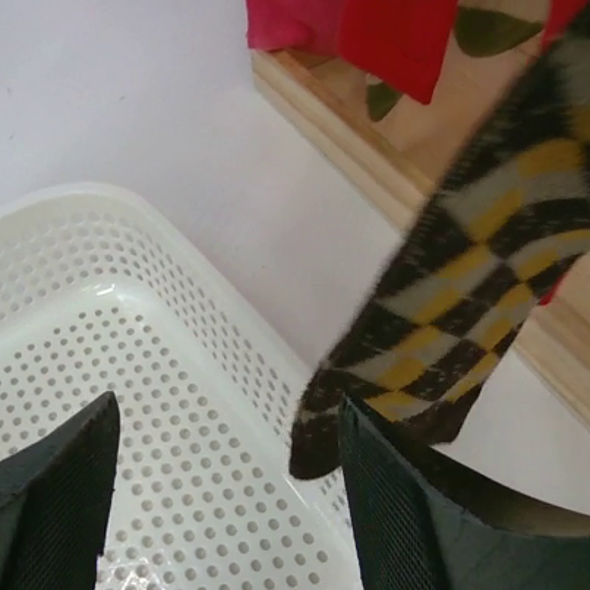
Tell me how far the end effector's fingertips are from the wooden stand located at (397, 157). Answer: 313 millimeters
